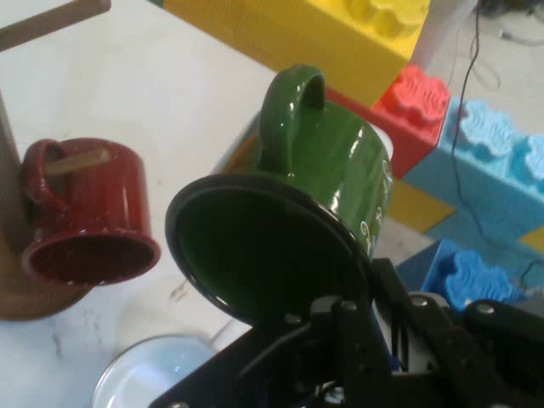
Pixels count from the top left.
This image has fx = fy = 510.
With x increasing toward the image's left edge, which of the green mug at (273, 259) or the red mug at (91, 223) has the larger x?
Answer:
the red mug
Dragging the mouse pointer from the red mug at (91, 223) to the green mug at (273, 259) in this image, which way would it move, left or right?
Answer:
right
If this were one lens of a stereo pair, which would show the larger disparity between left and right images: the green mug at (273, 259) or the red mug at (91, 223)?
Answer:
the green mug
